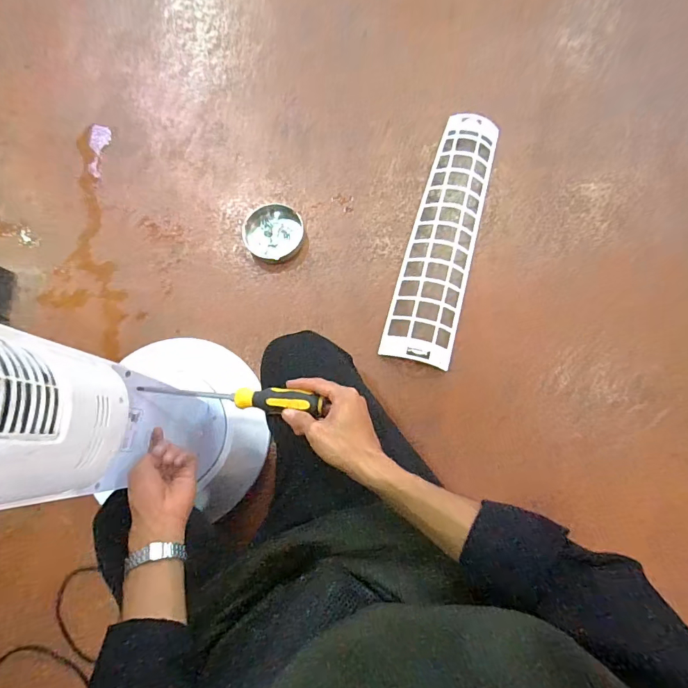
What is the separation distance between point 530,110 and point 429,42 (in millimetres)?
280

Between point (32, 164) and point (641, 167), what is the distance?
1286mm

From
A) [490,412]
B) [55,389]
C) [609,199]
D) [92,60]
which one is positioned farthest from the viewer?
[92,60]

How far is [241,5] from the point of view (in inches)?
39.02

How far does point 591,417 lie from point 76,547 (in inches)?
38.27

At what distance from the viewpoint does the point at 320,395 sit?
1.537 feet

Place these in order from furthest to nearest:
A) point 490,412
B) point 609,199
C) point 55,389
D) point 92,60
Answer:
point 92,60, point 609,199, point 490,412, point 55,389

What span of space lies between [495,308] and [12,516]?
3.225ft

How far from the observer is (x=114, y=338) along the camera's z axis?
2.625 feet

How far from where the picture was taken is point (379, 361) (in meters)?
0.786

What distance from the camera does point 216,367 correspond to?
2.480 ft

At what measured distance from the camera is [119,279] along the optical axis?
83.8 centimetres

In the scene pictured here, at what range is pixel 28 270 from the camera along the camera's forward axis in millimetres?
864

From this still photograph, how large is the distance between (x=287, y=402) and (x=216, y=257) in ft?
1.587

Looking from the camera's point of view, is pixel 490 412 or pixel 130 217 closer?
pixel 490 412

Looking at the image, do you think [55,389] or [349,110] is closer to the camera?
[55,389]

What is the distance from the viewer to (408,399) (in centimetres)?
77.5

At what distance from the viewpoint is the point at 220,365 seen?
0.762 m

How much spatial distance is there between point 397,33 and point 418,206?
1.437 feet

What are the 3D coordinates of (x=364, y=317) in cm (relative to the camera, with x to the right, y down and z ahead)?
(3.9, -5.0, 79.9)

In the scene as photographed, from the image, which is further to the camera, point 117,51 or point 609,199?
point 117,51

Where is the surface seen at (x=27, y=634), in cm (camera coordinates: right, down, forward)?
(-58.2, 53.4, 76.3)

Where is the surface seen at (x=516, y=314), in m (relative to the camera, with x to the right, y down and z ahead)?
(0.338, -0.058, 0.812)
